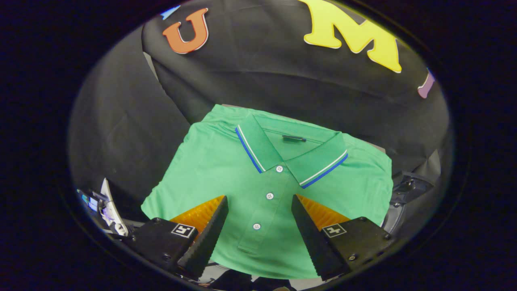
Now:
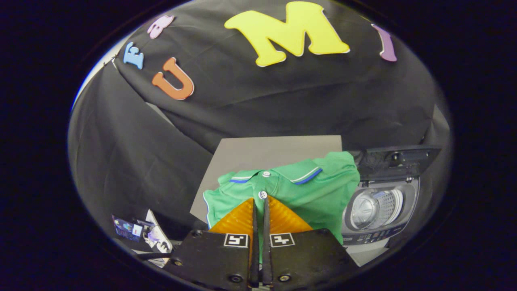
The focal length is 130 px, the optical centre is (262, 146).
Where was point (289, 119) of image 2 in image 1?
[296, 109]
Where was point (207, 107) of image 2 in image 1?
[209, 67]
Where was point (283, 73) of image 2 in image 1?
[325, 59]
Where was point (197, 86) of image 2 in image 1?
[210, 42]
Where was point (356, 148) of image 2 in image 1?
hidden
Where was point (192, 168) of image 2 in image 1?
[160, 137]
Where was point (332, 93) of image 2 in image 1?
[356, 100]
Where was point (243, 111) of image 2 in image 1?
[249, 84]
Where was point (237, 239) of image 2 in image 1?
on the gripper
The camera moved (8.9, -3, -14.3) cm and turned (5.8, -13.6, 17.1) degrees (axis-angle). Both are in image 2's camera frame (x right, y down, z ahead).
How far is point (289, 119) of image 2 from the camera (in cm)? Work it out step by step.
Match in image 1: (296, 109)
Lens distortion: too large to triangulate
Estimated depth ~ 70.3 cm
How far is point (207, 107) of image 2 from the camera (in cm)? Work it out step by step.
Match in image 1: (209, 67)
Lens distortion: too large to triangulate
Estimated depth ~ 69.2 cm
